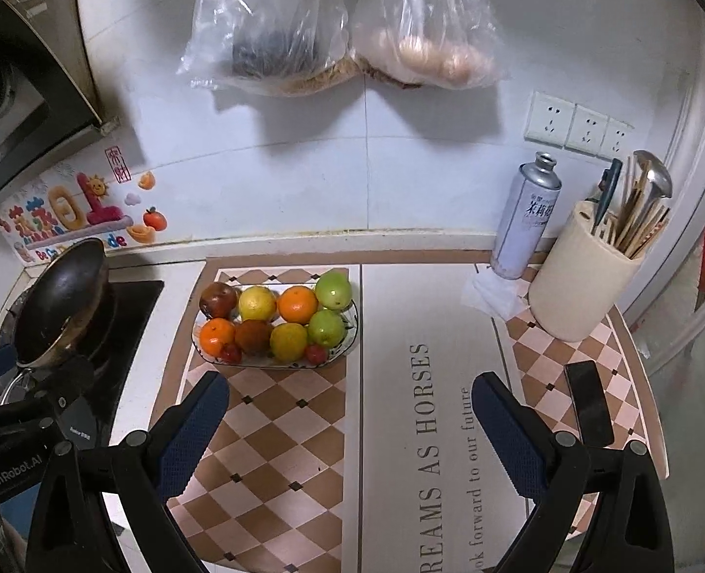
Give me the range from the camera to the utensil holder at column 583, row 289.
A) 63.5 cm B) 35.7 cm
B

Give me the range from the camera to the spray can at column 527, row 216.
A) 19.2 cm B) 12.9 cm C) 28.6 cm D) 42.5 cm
D

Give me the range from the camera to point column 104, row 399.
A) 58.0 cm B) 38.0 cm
B

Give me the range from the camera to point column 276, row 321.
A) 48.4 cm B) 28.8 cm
A

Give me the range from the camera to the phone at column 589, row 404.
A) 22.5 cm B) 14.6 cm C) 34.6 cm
C

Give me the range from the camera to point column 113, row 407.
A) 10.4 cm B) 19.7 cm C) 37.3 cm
C

